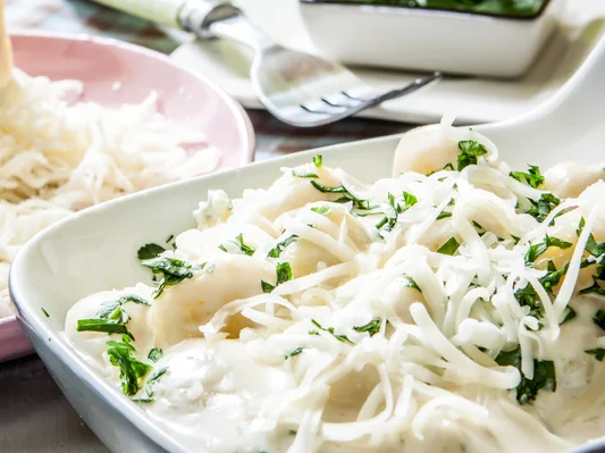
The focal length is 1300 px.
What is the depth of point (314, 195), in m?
0.299
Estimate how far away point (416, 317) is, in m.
0.253
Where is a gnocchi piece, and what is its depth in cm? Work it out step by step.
Location: (208, 298)
Endpoints: (153, 330), (269, 262)
Span in pixels = √((269 - 153)² + (330 - 262)²) = 134 px
Real span ≈ 2.8 cm
Depth = focal length · real span / span in pixels = 1300 · 2.8 / 134 = 27.2 cm
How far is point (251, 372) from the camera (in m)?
0.254
